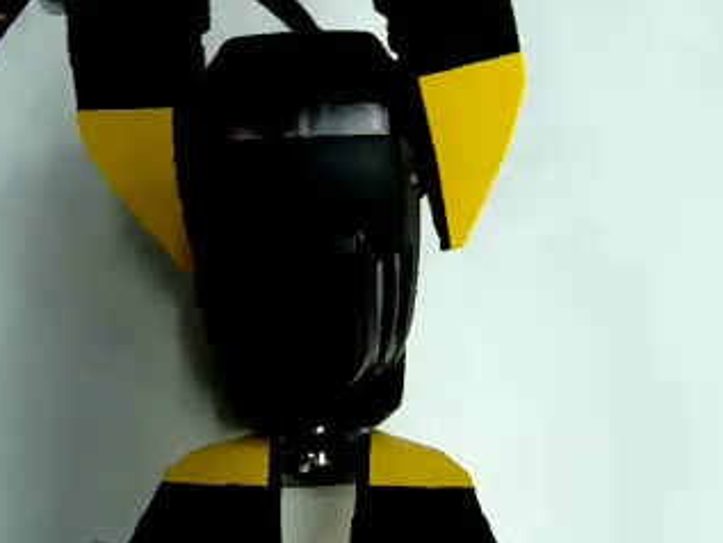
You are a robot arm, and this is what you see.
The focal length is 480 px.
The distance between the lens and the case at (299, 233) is 9 cm.
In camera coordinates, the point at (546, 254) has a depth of 17 cm.
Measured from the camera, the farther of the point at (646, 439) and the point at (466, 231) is the point at (646, 439).
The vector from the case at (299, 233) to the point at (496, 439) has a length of 9 cm.
